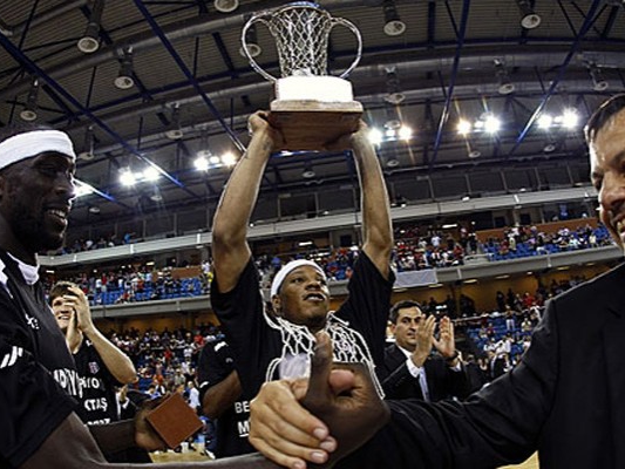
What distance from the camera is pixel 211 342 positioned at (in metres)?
3.75

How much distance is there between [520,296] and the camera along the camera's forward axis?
25.1m

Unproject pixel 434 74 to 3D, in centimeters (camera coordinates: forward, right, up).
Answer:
(1817, 414, 542)

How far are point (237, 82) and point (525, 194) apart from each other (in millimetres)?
15818

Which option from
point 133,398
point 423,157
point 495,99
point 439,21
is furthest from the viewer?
point 423,157

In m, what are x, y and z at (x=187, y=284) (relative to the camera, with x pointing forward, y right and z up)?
(25.48, -5.89, -2.34)

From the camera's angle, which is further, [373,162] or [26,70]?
[26,70]

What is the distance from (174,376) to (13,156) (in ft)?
63.3

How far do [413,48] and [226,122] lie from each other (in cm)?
700

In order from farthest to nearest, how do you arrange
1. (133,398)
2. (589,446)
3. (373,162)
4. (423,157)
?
(423,157), (133,398), (373,162), (589,446)

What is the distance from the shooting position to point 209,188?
26677 millimetres

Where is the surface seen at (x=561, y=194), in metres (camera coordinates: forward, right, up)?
(25.32, 11.80, 1.92)

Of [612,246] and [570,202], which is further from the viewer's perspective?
[570,202]

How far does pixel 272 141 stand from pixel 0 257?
104cm

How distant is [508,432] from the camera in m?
1.40

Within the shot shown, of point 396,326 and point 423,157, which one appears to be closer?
point 396,326

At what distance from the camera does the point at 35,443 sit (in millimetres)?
1207

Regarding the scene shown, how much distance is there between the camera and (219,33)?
1478 cm

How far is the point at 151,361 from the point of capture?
22952mm

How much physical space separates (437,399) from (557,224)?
23.0 meters

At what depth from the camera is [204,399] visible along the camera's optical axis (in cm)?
317

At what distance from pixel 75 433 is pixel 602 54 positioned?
18.1m

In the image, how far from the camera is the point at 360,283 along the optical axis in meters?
2.64
